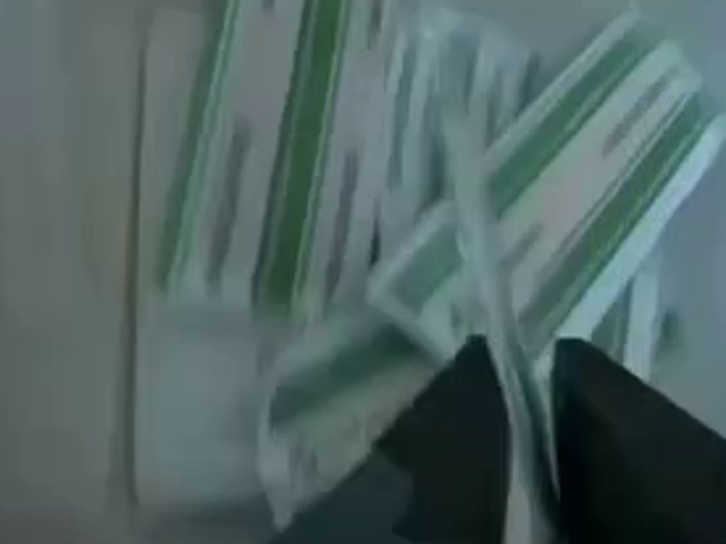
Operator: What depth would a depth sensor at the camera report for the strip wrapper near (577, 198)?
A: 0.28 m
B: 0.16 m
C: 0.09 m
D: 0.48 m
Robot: B: 0.16 m
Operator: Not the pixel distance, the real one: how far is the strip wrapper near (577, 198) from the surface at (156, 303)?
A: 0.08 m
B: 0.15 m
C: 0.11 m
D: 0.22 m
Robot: A: 0.08 m
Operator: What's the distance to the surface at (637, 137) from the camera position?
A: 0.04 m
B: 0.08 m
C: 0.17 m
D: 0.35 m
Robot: C: 0.17 m
